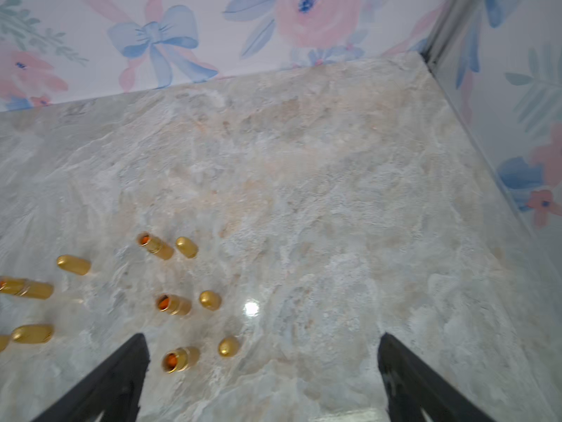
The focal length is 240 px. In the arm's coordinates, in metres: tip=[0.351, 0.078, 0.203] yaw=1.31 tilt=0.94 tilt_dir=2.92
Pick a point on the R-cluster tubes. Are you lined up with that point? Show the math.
R-cluster tubes: at (174, 304)
Going straight down, the gripper lands at: (277, 343)
Error right in the picture ≈ -0.106 m
Error up in the picture ≈ 0.034 m
Picture right, in the arm's axes = (cos(yaw), sin(yaw)) = (cos(1.31), sin(1.31)) = (0.258, 0.966)
Picture up, in the arm's axes = (-sin(yaw), cos(yaw)) = (-0.966, 0.258)
Move = error right · picture right + error up · picture up = -0.106 · (0.258, 0.966) + 0.034 · (-0.966, 0.258) = (-0.060, -0.094) m
Target = tip + move = (0.351, 0.078) + (-0.060, -0.094) = (0.291, -0.016) m
Distance to move = √((-0.060)² + (-0.094)²) = 0.112 m
Lined up (within 0.02 m)? 0.112 ≥ 0.02, so no
